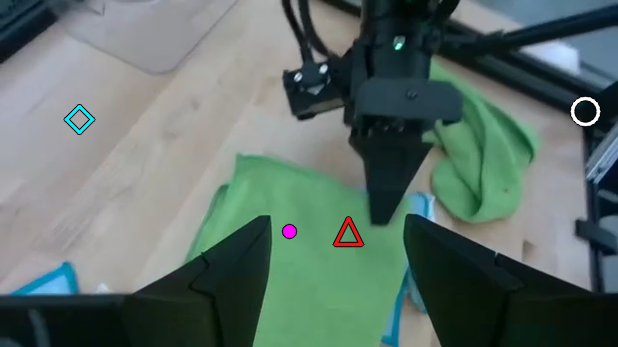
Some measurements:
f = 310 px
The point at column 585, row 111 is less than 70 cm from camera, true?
Yes.

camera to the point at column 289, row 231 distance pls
Estimated at 28.6 cm.

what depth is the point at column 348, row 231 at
Roughly 28.8 cm from the viewpoint.

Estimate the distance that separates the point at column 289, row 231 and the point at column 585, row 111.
That's roughly 51.9 cm.

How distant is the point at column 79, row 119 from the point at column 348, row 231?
Close to 30.7 cm.

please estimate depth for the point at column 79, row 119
I'd say 33.2 cm.

